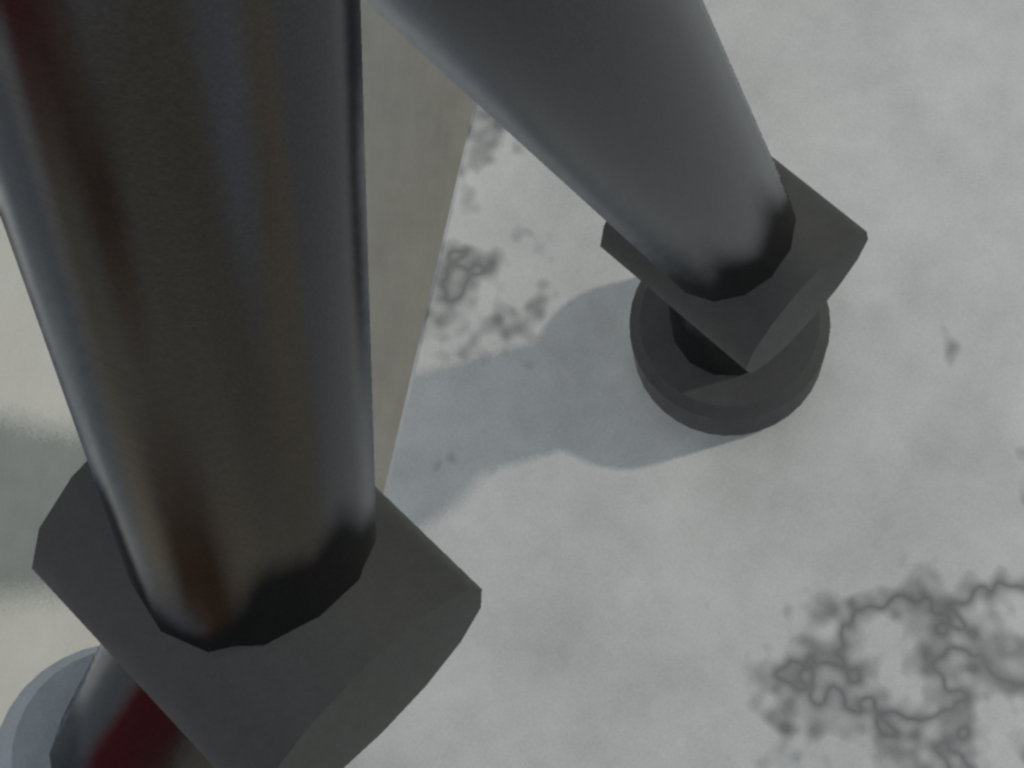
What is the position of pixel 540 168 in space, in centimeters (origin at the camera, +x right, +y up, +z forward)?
(1.2, 8.8, 58.9)

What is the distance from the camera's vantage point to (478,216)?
0.588 metres

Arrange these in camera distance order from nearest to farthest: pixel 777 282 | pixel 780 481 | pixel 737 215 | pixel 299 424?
pixel 299 424 < pixel 737 215 < pixel 777 282 < pixel 780 481

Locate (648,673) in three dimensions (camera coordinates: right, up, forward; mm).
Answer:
(51, -108, 533)

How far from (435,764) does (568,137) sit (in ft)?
1.143

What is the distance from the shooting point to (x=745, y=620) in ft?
1.750

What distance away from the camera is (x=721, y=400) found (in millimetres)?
520

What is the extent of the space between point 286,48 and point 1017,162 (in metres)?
0.483

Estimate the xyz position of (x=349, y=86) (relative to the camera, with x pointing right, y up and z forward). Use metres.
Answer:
(-0.017, 0.032, 0.153)

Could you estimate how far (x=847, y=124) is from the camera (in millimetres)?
577

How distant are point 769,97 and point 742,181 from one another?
27.8 centimetres

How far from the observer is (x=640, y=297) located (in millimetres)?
535

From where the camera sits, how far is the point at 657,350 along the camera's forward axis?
52.7 centimetres

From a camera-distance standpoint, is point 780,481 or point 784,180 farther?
point 780,481

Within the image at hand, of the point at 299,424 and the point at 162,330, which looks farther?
the point at 299,424

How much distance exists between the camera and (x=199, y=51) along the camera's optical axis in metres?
0.130

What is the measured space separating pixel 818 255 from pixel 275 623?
236 mm

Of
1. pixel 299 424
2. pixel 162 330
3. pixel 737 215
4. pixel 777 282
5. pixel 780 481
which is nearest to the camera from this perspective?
pixel 162 330

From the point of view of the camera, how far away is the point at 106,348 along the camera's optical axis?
16.8cm

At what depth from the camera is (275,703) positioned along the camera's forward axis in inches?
9.22

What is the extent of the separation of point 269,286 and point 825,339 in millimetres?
388

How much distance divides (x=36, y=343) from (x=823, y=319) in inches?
10.82

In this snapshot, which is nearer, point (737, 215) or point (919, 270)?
point (737, 215)
